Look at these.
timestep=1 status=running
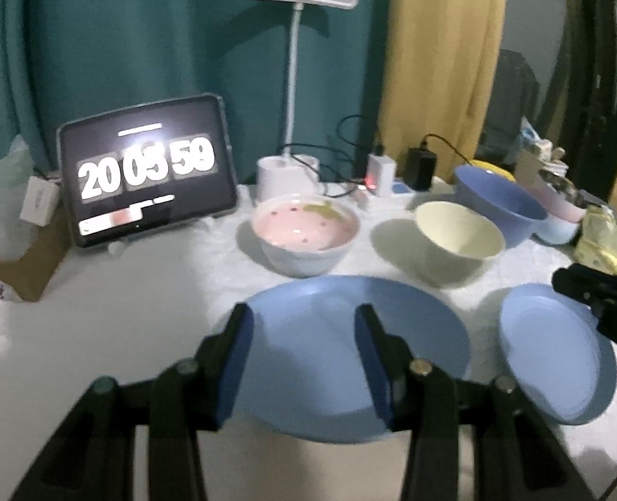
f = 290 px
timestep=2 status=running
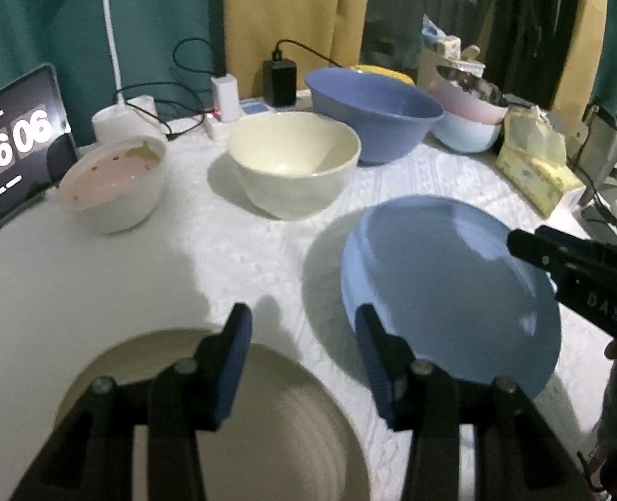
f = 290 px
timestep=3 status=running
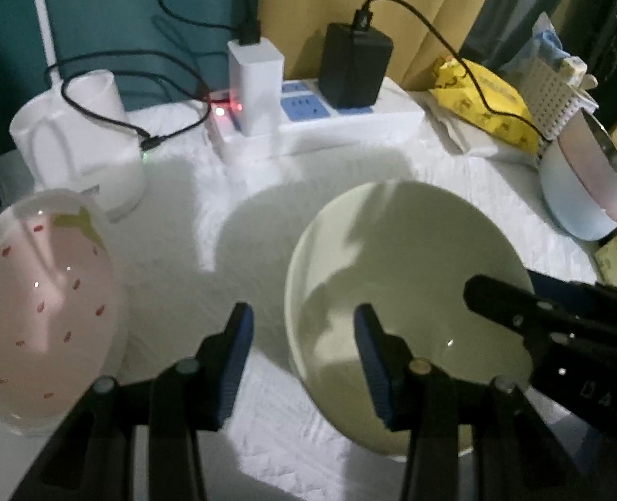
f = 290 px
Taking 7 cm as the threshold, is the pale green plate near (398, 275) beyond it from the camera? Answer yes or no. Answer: yes
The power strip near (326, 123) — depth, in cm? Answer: It's 20.9 cm away.
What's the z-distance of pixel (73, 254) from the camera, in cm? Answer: It's about 12.9 cm away.
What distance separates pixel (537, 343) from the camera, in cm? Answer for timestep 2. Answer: Roughly 17.0 cm from the viewpoint.
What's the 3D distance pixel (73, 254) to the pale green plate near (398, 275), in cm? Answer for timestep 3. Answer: Close to 18.9 cm.
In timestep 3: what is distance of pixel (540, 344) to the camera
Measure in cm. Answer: It's about 7.9 cm away.
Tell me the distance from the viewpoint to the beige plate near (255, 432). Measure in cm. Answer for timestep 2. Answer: Close to 14.8 cm.
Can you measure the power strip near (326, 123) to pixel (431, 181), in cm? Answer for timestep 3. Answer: The distance is about 10.1 cm.
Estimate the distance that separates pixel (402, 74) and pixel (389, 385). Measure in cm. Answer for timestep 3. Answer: Approximately 31.3 cm.
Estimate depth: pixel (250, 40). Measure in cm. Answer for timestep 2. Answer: 33.1 cm or so.
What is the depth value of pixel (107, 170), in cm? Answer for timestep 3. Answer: Maybe 17.0 cm.
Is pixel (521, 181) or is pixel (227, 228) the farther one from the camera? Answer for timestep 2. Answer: Pixel (521, 181) lies farther out.
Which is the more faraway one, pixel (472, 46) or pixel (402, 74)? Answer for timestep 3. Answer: pixel (472, 46)
